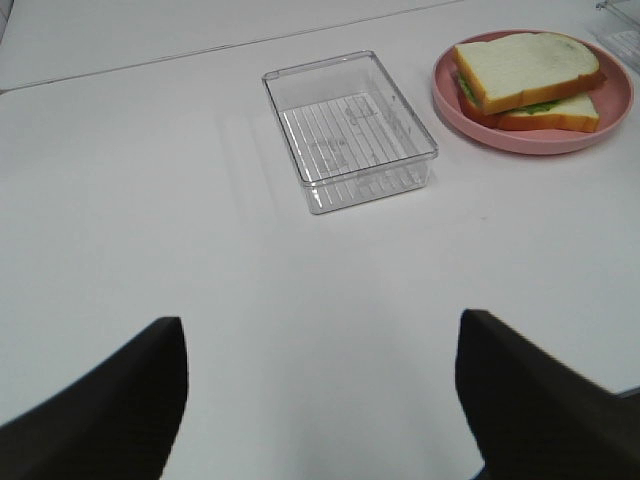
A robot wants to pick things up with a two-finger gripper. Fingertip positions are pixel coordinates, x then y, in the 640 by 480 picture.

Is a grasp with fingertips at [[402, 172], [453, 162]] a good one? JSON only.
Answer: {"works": false, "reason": "off_balance"}

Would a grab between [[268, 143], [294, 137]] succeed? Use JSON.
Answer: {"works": true}

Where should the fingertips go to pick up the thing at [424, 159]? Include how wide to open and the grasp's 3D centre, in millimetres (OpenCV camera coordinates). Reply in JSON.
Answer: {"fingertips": [[373, 121], [419, 110]], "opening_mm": 52, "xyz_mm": [85, -111, 538]}

